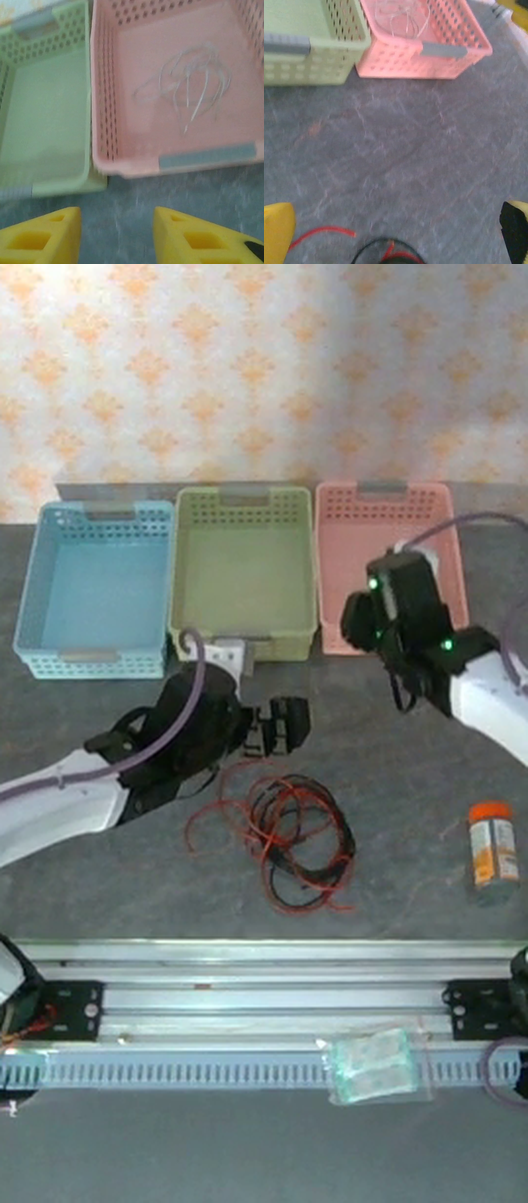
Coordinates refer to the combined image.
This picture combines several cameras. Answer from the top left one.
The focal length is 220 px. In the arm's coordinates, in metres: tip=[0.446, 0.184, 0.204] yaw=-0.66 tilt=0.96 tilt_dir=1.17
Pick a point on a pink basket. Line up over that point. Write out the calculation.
Pink basket: pixel (103, 113)
Spot straight below the gripper: (171, 232)
Offset right in the picture ≈ -0.058 m
Offset up in the picture ≈ 0.127 m
Picture right, in the arm's axes = (cos(yaw), sin(yaw)) = (cos(-0.66), sin(-0.66)) = (0.790, -0.613)
Picture up, in the arm's axes = (-sin(yaw), cos(yaw)) = (0.613, 0.790)
Move = offset right · picture right + offset up · picture up = -0.058 · (0.790, -0.613) + 0.127 · (0.613, 0.790) = (0.032, 0.136) m
Target = tip + move = (0.446, 0.184) + (0.032, 0.136) = (0.478, 0.320) m
Distance to move = √(0.032² + 0.136²) = 0.140 m
Already lined up (within 0.02 m)? 0.140 ≥ 0.02, so no
